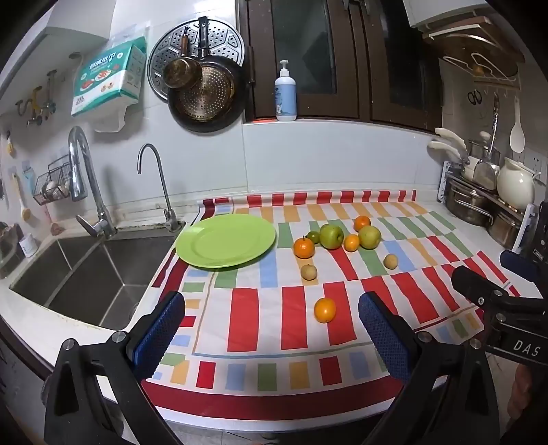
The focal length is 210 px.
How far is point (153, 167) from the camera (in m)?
0.571
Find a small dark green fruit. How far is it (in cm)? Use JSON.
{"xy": [312, 236], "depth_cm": 43.2}
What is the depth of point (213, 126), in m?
0.508
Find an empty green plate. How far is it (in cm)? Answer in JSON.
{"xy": [226, 243], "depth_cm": 45.2}
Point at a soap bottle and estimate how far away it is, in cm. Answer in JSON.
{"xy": [285, 92], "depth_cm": 48.8}
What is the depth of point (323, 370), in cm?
20.5
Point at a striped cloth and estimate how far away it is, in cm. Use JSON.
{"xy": [295, 329], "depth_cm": 26.4}
